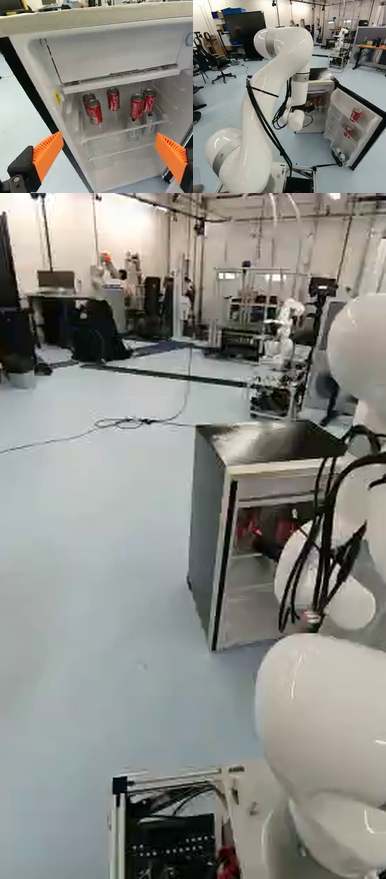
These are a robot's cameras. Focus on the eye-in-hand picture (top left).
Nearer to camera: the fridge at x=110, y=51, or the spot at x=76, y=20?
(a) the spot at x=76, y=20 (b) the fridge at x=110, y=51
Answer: (a)
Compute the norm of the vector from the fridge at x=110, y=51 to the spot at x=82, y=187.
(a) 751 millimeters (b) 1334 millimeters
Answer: (a)
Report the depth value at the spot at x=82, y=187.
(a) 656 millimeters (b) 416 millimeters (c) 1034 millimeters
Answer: (a)
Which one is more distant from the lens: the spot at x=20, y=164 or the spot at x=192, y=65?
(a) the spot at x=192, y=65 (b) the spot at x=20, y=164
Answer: (a)
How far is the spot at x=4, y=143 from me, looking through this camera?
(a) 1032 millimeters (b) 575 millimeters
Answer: (a)
